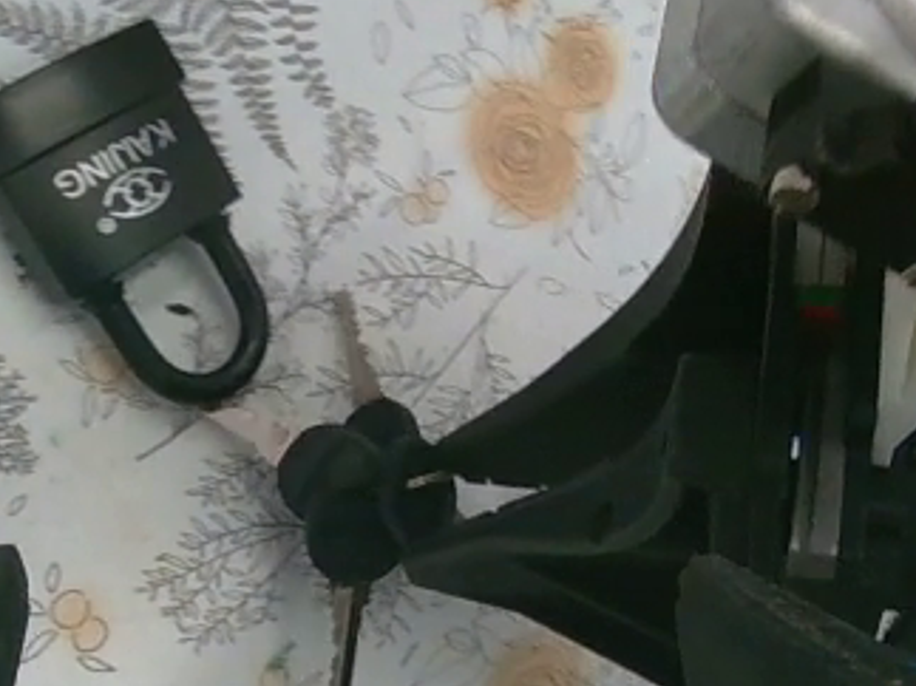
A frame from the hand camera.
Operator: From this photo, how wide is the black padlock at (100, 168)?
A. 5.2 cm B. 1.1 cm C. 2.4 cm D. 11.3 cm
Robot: A. 5.2 cm
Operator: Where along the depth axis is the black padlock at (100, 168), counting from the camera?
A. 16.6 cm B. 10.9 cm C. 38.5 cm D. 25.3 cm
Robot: D. 25.3 cm
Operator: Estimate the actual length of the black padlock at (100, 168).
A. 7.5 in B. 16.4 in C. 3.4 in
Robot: C. 3.4 in
